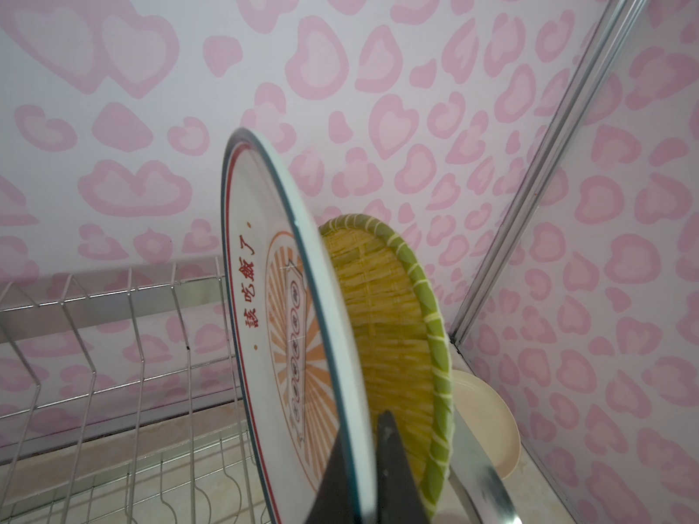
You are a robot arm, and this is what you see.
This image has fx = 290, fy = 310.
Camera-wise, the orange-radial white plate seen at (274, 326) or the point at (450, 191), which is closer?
orange-radial white plate seen at (274, 326)

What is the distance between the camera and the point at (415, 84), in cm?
37.3

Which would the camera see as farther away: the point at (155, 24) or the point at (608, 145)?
point at (608, 145)

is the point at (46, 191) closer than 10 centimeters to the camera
No

